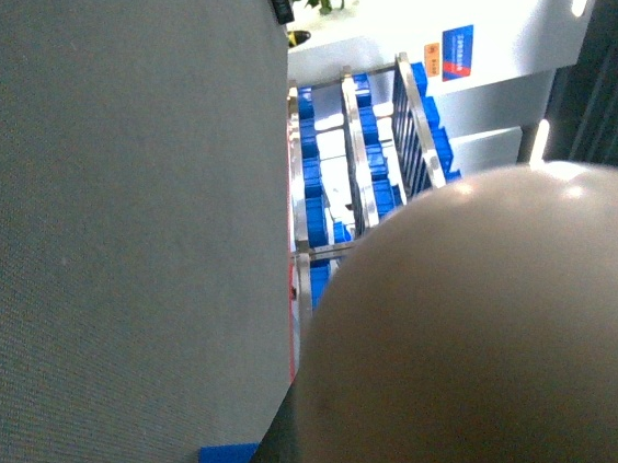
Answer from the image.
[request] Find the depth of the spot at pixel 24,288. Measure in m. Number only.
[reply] 0.224
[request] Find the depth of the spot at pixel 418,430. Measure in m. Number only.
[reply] 0.061
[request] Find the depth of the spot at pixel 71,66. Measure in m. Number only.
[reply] 0.290
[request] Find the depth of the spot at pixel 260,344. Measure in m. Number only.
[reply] 0.614
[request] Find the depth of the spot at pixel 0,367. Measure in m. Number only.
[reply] 0.204
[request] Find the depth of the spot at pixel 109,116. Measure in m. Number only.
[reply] 0.325
